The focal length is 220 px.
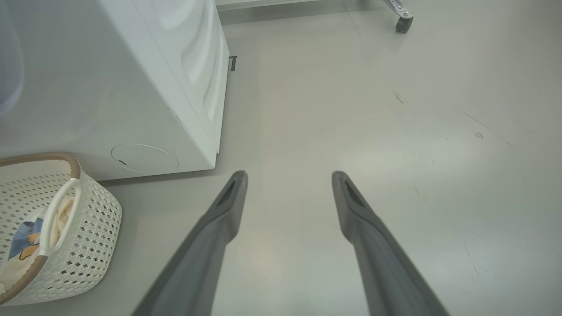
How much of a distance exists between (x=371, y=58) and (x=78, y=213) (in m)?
0.812

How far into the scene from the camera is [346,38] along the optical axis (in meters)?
0.738

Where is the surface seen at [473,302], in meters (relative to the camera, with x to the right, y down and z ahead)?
(0.301, 0.194, 0.309)

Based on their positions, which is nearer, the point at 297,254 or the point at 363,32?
the point at 297,254

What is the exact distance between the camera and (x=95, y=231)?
357 millimetres

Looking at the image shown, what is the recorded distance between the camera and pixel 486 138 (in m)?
0.459

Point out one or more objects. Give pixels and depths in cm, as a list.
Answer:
- washing machine [131, 87]: 26.8 cm
- caster wheel [402, 22]: 69.8 cm
- basket [87, 206]: 34.6 cm

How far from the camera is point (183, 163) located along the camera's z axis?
42.6 cm

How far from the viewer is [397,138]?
1.598 ft

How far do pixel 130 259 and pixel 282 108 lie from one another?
1.590 feet

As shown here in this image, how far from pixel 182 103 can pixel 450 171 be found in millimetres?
523

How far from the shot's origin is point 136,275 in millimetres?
386

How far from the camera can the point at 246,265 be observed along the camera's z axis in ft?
1.242

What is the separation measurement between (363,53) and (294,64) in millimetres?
226

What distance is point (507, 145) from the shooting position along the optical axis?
445mm

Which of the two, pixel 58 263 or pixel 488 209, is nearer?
pixel 58 263

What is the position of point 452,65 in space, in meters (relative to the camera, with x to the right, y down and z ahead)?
(0.518, -0.329, 0.607)

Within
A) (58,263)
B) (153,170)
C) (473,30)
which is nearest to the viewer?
(58,263)
